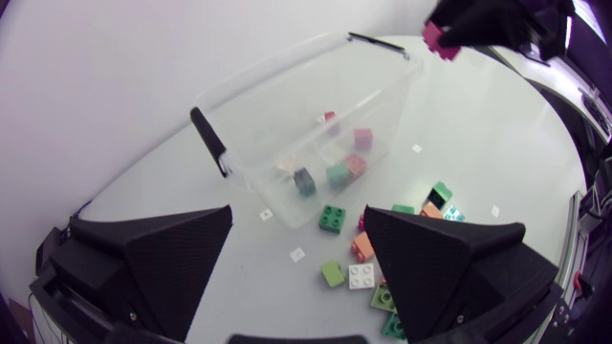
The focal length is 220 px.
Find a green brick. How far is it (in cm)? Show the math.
Location: (332, 215)
Endpoints: (320, 215), (342, 221)
Apparent size = sqrt((342 - 320)^2 + (221 - 215)^2) = 23 px
True size: about 3.2 cm
Depth = focal length * true size / apparent size = 220 * 3.2 / 23 = 30.6 cm
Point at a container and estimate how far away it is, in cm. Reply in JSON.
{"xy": [290, 118], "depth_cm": 37.8}
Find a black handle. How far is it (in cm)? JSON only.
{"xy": [211, 139], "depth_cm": 19.2}
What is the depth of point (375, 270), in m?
0.246
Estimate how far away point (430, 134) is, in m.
0.377
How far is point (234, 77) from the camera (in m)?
0.288
